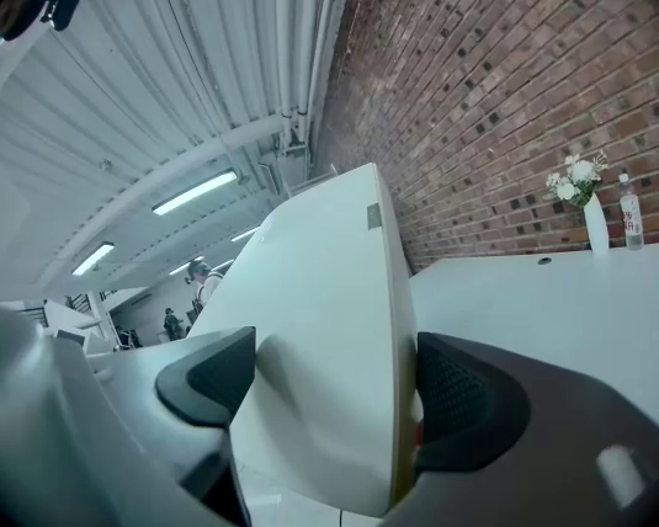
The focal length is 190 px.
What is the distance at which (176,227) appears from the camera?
3.277m

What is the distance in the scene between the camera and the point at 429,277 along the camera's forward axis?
103.6cm

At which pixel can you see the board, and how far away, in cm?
(328, 341), 8.1 cm

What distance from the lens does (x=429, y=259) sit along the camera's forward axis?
133.5 centimetres

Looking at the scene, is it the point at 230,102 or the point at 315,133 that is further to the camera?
the point at 315,133

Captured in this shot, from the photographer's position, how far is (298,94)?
131.5 cm

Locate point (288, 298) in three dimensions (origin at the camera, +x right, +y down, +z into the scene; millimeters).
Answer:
(-24, 21, 109)

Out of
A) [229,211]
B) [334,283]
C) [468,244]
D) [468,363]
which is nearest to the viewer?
[468,363]

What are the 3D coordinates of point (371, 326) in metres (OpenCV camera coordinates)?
(0.017, 0.027, 0.076)

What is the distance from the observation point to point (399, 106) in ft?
2.704

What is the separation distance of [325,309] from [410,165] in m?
1.246

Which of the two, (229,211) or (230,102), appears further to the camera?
(229,211)

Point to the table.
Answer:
(557, 304)

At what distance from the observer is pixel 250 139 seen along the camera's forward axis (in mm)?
1844

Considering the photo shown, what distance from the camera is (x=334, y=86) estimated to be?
1228 mm

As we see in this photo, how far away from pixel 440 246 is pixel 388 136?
2.750 feet

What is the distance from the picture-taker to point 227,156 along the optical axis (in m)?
2.226

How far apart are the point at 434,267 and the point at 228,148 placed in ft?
7.953

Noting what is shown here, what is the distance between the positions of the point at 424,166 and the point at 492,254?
2.045ft
